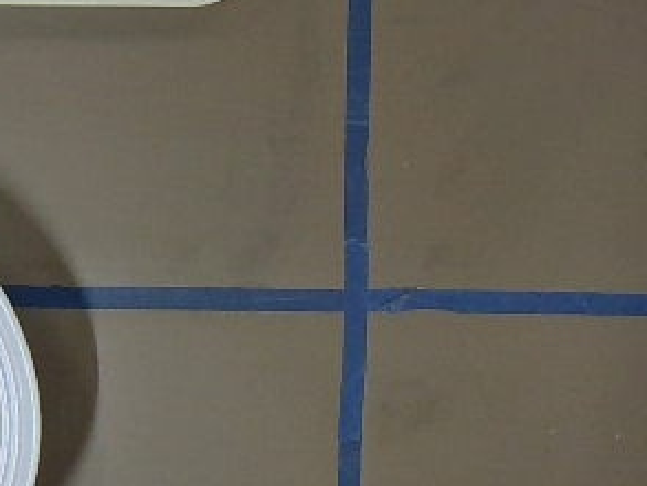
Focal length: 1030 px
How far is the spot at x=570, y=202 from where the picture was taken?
44.2 cm
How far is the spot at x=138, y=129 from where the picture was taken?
43.5 cm
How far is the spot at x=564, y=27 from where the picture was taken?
43.1 cm
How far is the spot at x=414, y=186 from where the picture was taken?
44.0 cm
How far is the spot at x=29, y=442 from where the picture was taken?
42.3 cm
